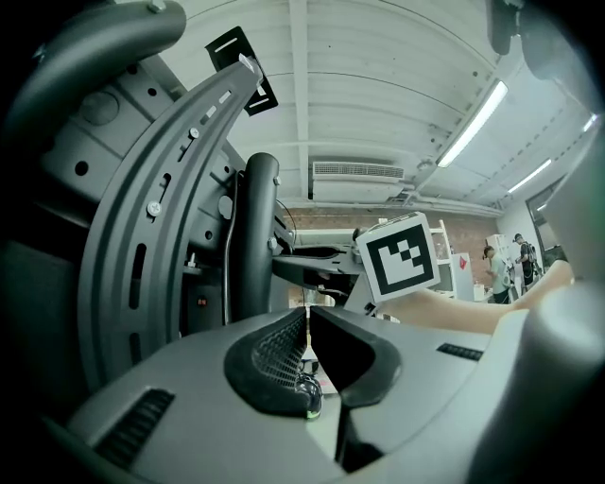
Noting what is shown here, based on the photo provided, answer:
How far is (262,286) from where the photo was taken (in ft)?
0.469

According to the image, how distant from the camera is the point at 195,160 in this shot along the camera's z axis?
4.38 inches

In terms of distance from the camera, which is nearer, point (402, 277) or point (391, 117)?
point (402, 277)

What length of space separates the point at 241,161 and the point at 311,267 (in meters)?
0.424

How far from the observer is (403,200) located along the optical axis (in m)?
2.263

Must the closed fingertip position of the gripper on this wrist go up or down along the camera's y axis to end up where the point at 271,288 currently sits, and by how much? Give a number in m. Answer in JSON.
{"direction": "down", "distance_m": 0.098}

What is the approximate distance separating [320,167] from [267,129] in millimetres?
778

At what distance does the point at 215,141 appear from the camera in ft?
0.441

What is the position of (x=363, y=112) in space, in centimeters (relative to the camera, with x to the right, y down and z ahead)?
(58.0, -134.9, 117.6)

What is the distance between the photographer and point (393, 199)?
2330 mm

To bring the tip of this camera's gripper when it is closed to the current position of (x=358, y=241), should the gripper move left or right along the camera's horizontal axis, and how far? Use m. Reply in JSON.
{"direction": "right", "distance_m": 0.035}

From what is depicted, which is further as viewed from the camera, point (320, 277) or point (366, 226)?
point (366, 226)

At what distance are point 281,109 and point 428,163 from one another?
1.767 metres

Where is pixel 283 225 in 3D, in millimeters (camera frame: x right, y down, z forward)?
(-63, -34, 346)

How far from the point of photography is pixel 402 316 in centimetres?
15.2

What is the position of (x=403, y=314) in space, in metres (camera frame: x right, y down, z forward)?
(0.120, 0.096, 0.152)

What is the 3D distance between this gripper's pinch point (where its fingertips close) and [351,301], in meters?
0.040

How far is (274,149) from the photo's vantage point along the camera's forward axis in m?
1.637

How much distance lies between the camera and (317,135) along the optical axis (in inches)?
58.51

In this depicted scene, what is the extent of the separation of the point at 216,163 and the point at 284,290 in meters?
0.462

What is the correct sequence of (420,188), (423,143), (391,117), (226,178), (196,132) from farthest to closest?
(420,188), (423,143), (391,117), (226,178), (196,132)

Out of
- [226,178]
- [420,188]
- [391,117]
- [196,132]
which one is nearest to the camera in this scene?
[196,132]

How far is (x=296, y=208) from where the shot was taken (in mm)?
2410

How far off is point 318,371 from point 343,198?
2.458 meters

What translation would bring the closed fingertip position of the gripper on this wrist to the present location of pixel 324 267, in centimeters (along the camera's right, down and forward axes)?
(0.9, -2.3, 3.9)

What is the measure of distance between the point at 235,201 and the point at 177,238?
0.269ft
